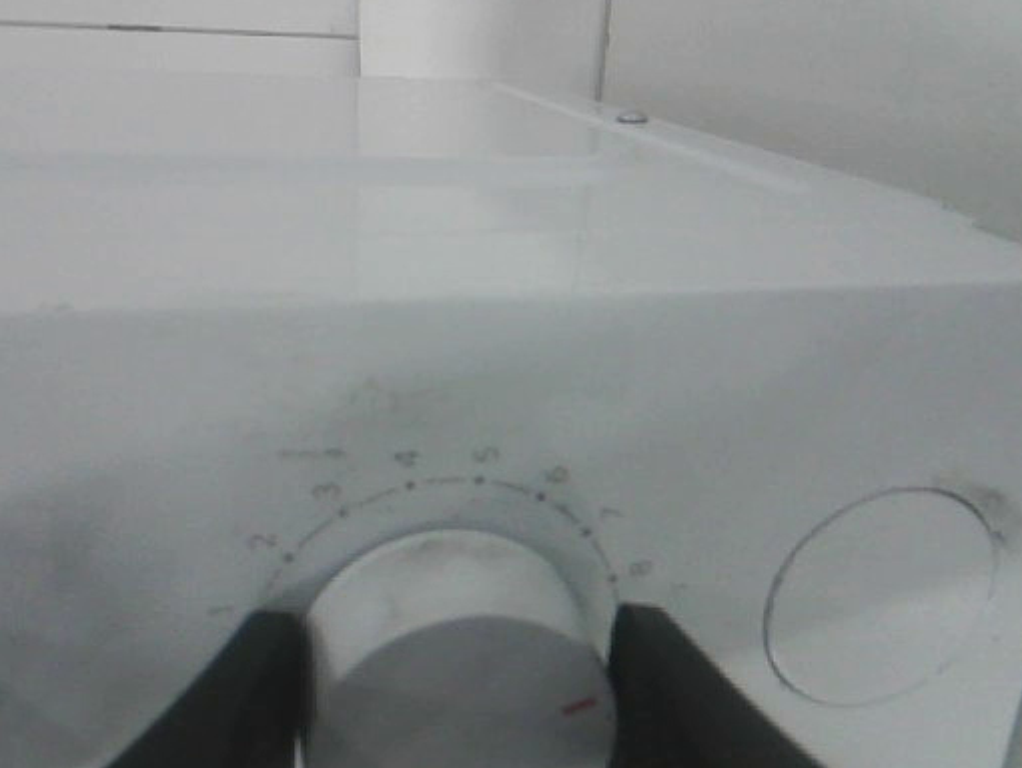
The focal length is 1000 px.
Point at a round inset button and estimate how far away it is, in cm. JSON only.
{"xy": [884, 600], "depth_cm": 14.4}
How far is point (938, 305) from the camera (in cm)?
12.8
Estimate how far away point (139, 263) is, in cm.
12.2
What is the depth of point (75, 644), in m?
0.117
